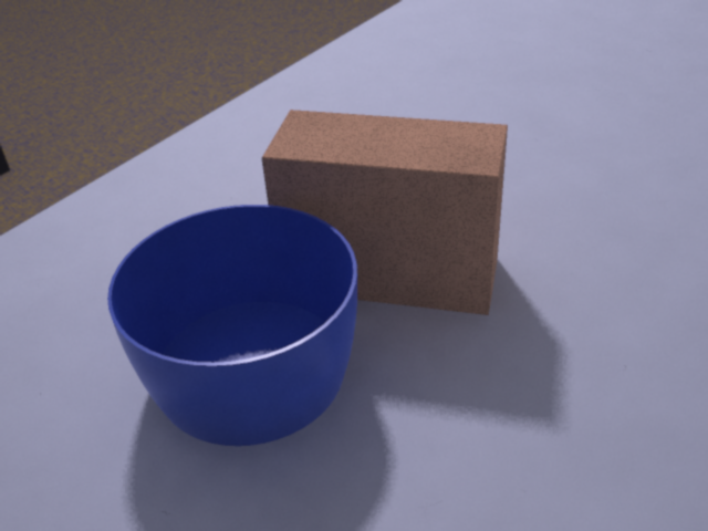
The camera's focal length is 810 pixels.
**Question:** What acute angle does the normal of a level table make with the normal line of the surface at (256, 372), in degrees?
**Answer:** 88

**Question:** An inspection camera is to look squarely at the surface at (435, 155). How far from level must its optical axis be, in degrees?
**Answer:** 90

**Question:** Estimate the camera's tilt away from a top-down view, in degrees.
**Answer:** 51

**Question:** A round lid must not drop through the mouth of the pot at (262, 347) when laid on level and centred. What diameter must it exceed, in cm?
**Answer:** 16

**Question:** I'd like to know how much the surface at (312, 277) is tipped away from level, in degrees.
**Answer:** 80

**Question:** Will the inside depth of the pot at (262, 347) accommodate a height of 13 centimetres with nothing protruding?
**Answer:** No.

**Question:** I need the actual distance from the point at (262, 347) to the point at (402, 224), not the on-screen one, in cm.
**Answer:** 14

